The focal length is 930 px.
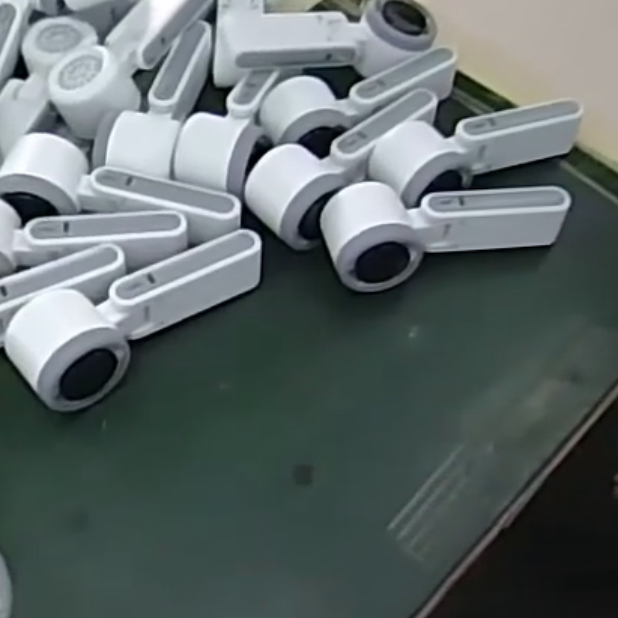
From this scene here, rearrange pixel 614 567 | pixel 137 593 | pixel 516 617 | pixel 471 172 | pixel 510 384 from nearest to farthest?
1. pixel 137 593
2. pixel 510 384
3. pixel 471 172
4. pixel 614 567
5. pixel 516 617

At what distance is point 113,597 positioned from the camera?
504 mm

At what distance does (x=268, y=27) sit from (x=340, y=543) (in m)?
0.387

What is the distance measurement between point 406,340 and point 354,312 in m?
0.042

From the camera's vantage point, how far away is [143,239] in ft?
2.002

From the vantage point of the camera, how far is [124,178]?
63.0cm

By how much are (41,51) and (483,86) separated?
352mm

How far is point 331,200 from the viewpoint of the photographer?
0.619m

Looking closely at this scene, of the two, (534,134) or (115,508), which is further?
(534,134)

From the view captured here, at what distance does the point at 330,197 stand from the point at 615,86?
0.329 metres

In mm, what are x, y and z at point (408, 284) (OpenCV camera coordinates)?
(69, -17, 644)

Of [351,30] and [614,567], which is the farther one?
[614,567]

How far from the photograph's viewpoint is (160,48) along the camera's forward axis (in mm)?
699

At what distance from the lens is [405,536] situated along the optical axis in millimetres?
542

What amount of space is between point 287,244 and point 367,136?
101 millimetres

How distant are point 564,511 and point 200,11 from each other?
78.4 cm

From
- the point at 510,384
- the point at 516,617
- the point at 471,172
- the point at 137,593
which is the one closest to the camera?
the point at 137,593

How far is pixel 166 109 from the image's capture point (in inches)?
26.45

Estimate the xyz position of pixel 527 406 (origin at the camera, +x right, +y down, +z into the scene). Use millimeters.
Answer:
(136, 61, 581)

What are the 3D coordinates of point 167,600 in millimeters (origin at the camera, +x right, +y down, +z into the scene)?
(-75, 155, 504)

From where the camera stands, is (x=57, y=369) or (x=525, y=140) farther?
(x=525, y=140)

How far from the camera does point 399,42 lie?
27.73 inches

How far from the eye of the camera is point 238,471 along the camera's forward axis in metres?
0.563
